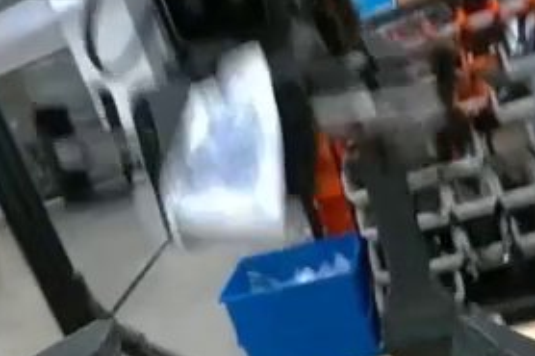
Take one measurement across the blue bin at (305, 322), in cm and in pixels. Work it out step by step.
True span: about 52.9 cm
Edges: (236, 327), (371, 296)
Span in pixels = sqrt((371 - 236)^2 + (327 - 296)^2) = 139 px
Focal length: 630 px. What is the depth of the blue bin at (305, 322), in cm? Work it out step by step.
Depth = focal length * true span / span in pixels = 630 * 52.9 / 139 = 239.8 cm
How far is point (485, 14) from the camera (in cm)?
195.3
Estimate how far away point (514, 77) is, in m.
1.972
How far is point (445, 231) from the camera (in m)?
2.215
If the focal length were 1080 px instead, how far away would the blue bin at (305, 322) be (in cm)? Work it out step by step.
Depth = focal length * true span / span in pixels = 1080 * 52.9 / 139 = 411.0 cm
